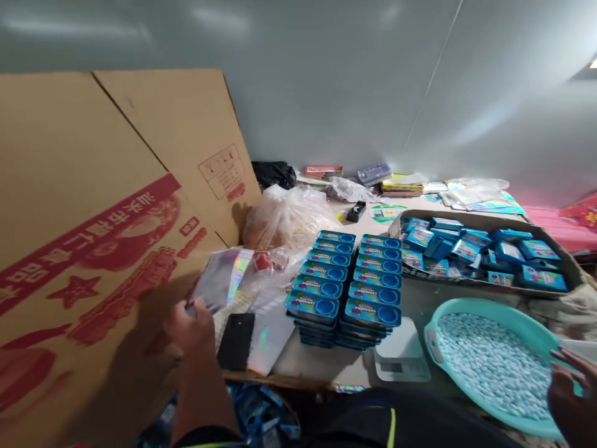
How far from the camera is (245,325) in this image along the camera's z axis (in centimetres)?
63.0

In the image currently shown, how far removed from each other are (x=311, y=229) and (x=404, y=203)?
0.618m

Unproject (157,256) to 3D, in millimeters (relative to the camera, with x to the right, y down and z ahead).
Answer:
(-320, 100, 497)

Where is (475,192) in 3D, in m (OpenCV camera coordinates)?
(1.018, -0.241, 1.029)

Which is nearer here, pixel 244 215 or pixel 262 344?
pixel 262 344

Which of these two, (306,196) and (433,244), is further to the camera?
(306,196)

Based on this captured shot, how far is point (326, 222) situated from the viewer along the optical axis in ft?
2.824

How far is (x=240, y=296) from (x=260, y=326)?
0.478ft

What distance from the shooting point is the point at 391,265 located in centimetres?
34.7

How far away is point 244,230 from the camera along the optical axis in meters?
0.880

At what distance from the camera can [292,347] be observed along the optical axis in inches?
22.55

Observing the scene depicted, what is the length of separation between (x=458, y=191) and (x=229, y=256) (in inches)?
49.21

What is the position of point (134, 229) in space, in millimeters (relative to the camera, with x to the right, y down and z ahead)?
(-326, 14, 439)

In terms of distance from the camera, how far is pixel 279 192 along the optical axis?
2.446 ft

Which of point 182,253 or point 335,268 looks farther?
point 182,253

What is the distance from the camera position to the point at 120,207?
40.9cm

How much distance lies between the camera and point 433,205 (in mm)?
994

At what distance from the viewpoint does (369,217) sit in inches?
38.24

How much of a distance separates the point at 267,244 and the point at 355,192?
0.571m

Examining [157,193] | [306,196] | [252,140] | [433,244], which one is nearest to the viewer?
[157,193]

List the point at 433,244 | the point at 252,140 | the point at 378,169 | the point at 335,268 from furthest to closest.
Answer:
the point at 252,140, the point at 378,169, the point at 433,244, the point at 335,268

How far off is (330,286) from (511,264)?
2.487 ft

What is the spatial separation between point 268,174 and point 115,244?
31.65 inches
